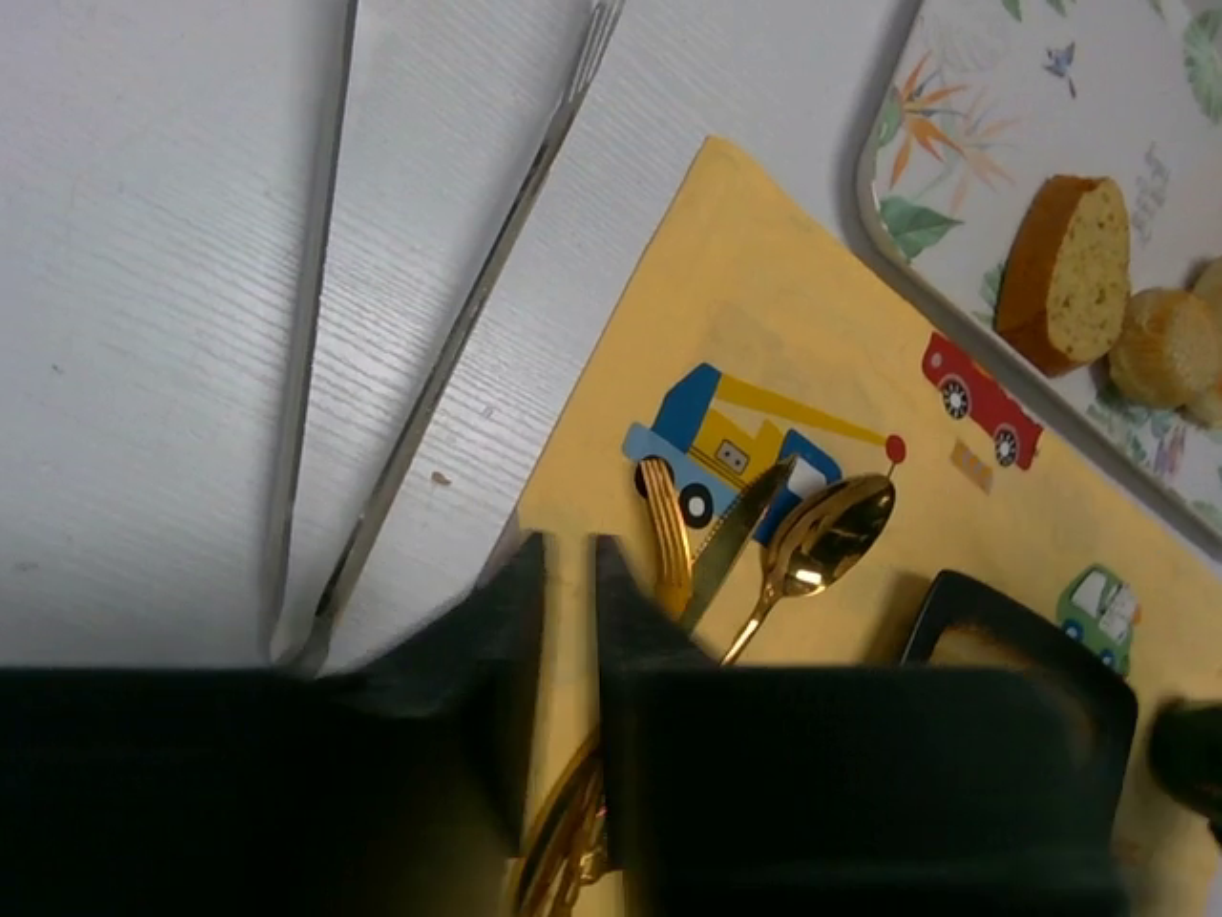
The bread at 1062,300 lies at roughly 37.4 cm from the camera.
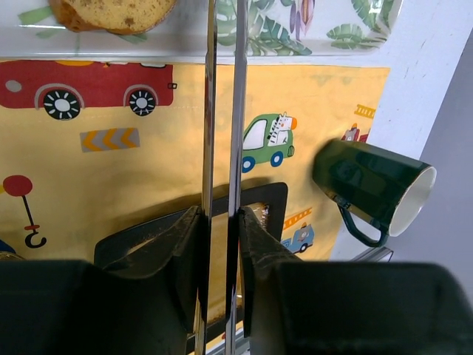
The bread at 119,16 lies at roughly 14.4 cm from the camera.
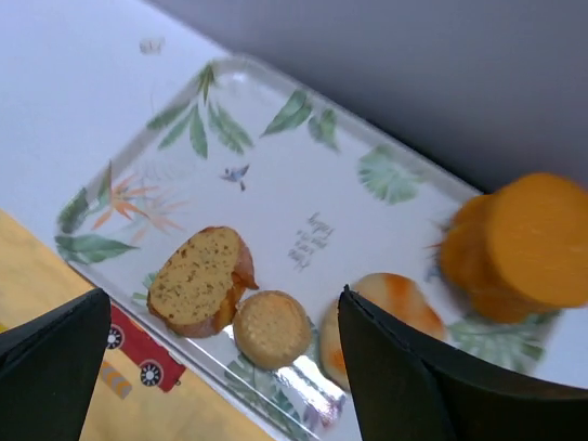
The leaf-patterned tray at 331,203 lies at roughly 44.0 cm from the camera.
